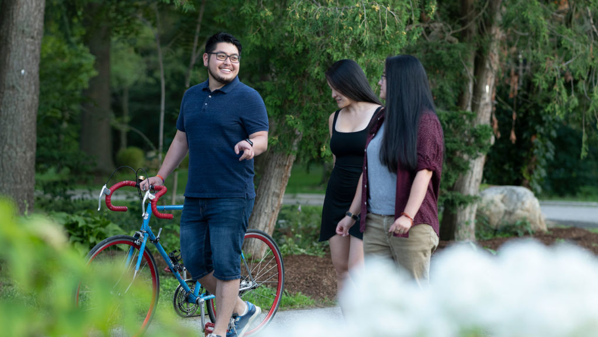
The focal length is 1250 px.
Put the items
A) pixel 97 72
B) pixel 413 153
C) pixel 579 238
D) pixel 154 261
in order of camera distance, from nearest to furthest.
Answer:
pixel 413 153 < pixel 154 261 < pixel 579 238 < pixel 97 72

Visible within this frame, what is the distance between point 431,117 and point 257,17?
6098 millimetres

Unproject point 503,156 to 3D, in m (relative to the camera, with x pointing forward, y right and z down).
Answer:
(28.03, 4.59, -0.26)

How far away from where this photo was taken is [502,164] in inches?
1107

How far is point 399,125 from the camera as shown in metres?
6.45

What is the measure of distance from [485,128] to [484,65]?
216cm

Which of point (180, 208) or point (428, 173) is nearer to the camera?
point (428, 173)

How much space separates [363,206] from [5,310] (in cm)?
579

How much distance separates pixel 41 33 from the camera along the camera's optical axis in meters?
15.1

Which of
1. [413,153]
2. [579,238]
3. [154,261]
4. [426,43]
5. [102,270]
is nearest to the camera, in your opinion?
[102,270]

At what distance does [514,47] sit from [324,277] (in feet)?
23.2

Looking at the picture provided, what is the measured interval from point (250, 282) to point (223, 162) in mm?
2024

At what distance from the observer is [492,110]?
21141mm

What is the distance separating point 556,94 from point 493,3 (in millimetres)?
1719

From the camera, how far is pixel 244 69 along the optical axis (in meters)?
14.2

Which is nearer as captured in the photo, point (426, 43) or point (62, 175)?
point (426, 43)

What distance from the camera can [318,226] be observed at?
18016mm

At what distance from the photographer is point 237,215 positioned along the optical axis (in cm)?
758

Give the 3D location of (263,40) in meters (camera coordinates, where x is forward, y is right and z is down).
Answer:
(12.70, -0.36, -1.30)

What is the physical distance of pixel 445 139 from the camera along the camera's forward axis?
16203mm

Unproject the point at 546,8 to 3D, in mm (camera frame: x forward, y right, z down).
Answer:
(16312, 3247, -2096)

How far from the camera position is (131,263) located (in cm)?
795

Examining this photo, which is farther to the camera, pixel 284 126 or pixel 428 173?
pixel 284 126
